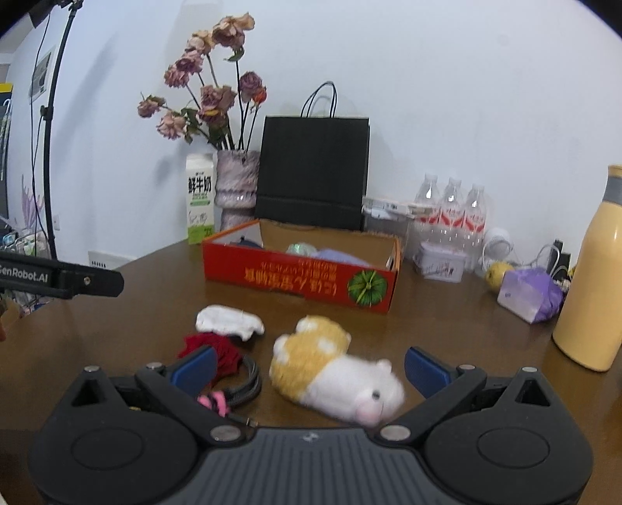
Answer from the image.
Is the surface at (341, 205) less than 30 cm away from where the picture was taken?
Answer: no
Is the surface at (282, 325) less than 20 cm away from where the picture was taken?
Answer: no
Is the surface at (330, 131) less than 70 cm away from where the picture was taken?
Answer: yes
Is the surface at (385, 91) less than 30 cm away from where the picture was taken?
Answer: no
Is the surface at (493, 66) less than 35 cm away from where the picture was taken?
Answer: no
Is the surface at (547, 371) less than 50 cm away from where the picture was taken?
Answer: yes
Depth of the surface at (423, 380) from the viewer? [cm]
Answer: about 11.1 cm
